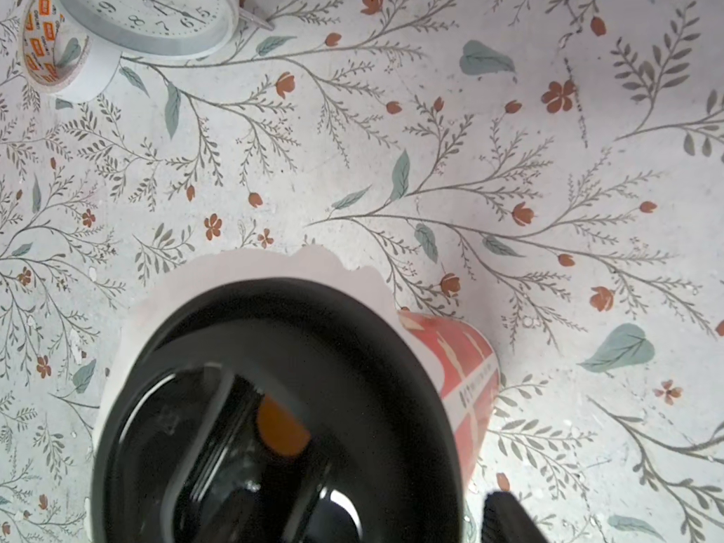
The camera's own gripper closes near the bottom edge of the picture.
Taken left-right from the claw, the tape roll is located 22.2 centimetres to the left.
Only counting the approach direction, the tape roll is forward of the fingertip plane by 31.9 centimetres.
